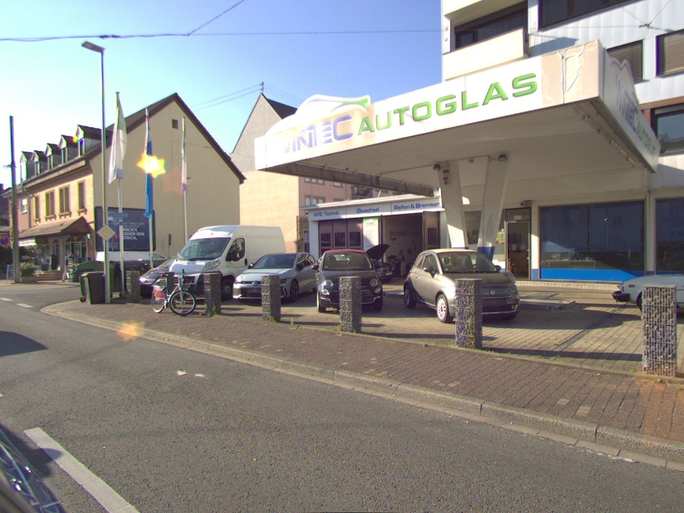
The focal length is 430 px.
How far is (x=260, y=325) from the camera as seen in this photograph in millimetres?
9072

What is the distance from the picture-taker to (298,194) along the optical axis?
41.2 metres

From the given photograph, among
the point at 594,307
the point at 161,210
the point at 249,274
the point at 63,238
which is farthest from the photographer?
the point at 161,210

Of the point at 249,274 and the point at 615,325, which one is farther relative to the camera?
the point at 249,274

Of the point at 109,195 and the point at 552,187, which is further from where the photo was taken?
the point at 109,195

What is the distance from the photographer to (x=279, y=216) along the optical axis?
141 ft

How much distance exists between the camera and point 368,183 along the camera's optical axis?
14815mm

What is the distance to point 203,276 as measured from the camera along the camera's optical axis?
1304 cm

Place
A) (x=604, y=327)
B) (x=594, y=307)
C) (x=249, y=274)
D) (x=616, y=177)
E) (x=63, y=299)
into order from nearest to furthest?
(x=604, y=327) → (x=594, y=307) → (x=249, y=274) → (x=616, y=177) → (x=63, y=299)

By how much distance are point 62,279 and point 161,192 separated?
836cm

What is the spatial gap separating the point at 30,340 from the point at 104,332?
1.28 meters

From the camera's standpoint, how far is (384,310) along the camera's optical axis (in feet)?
35.6

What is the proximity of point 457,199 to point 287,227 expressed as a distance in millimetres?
31255

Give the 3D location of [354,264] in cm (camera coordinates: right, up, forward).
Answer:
(32, -19, 1092)

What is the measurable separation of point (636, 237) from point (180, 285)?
14536mm

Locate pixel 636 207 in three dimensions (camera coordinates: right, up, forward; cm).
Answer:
(997, 159, 1413)

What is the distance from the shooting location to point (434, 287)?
9120 mm

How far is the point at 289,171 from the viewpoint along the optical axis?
11867 mm

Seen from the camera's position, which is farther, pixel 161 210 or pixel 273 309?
pixel 161 210

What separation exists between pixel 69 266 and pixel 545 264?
88.7 feet

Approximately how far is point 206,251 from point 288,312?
5985 millimetres

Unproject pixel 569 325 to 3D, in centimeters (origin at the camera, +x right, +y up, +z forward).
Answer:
(439, -130, 811)

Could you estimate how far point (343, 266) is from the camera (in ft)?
35.4
